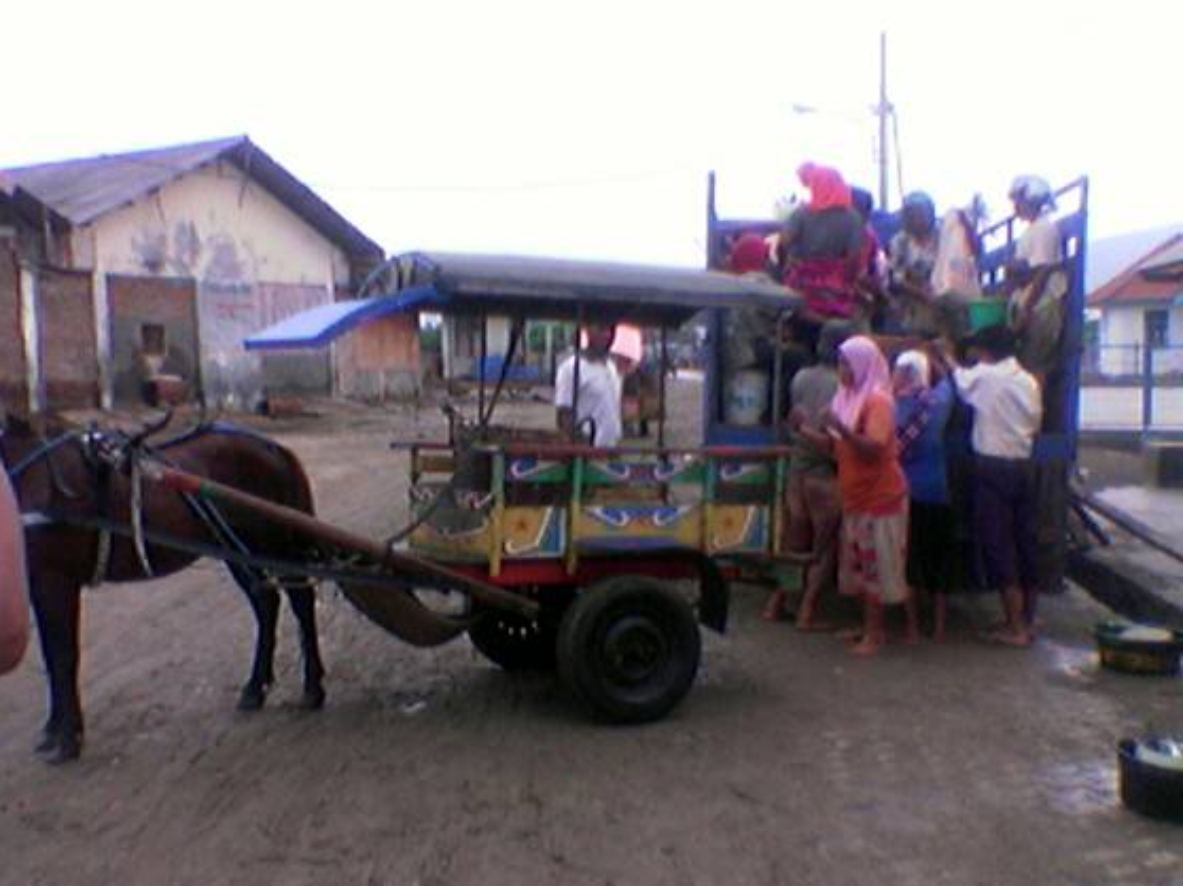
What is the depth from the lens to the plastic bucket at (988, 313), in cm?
836.7
